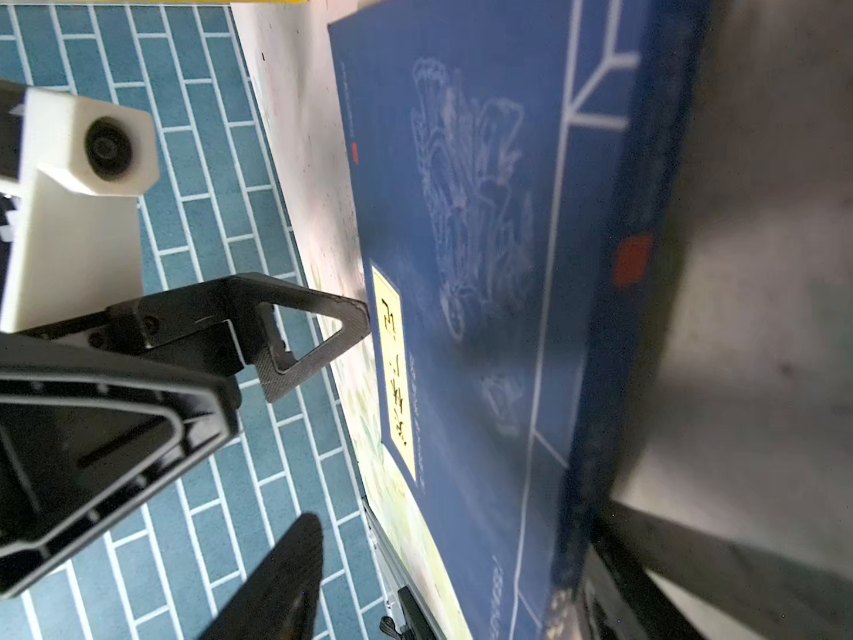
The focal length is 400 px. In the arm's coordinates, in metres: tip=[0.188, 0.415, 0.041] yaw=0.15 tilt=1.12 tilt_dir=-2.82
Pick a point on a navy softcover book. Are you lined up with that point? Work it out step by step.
Navy softcover book: pixel (515, 78)
Going straight down, the gripper lands at: (503, 496)
Gap right in the picture ~ -0.015 m (measured in the arm's xy plane; from this camera angle, the point appears right of the landing spot)
Gap up in the picture ~ 0.087 m
Picture right, in the arm's axes = (cos(yaw), sin(yaw)) = (cos(0.15), sin(0.15)) = (0.989, 0.149)
Picture up, in the arm's axes = (-sin(yaw), cos(yaw)) = (-0.149, 0.989)
Move = gap right * picture right + gap up * picture up = -0.015 * (0.989, 0.149) + 0.087 * (-0.149, 0.989) = (-0.028, 0.084) m
Goal = tip + move = (0.188, 0.415) + (-0.028, 0.084) = (0.160, 0.499) m
Distance to move = sqrt((-0.028)**2 + 0.084**2) = 0.089 m
Lined up (within 0.02 m)? 0.089 >= 0.02, so no
